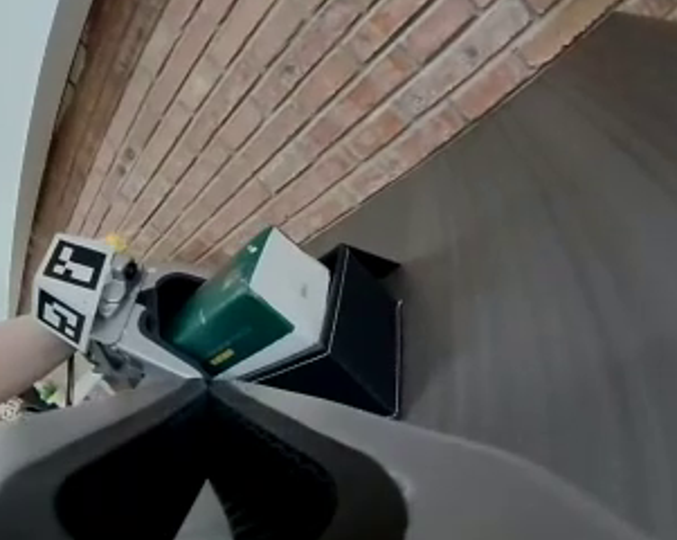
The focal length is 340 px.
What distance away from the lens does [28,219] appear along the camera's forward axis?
0.85 meters

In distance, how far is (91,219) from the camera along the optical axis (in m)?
0.87

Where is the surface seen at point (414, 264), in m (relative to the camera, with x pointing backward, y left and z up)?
(-0.397, -0.085, 0.006)

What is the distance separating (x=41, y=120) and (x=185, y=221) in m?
0.45

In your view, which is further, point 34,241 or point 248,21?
point 34,241

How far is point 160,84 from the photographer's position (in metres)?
0.55

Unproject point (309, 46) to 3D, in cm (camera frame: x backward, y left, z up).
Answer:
(-47.9, 2.5, 35.1)

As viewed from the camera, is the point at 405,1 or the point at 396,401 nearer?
the point at 396,401

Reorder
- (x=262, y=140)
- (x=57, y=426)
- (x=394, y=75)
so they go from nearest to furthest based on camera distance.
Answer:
(x=57, y=426)
(x=394, y=75)
(x=262, y=140)

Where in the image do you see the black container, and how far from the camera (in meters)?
(363, 327), 0.273 meters

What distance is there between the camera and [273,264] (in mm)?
246

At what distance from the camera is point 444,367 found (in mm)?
272

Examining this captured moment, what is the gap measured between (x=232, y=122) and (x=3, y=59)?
56.5 centimetres

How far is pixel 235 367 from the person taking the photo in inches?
10.42

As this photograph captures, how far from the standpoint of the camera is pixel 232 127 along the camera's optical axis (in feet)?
1.93

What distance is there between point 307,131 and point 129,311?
0.44 meters

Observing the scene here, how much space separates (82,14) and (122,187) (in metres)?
0.46

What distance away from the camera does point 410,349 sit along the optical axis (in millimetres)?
310
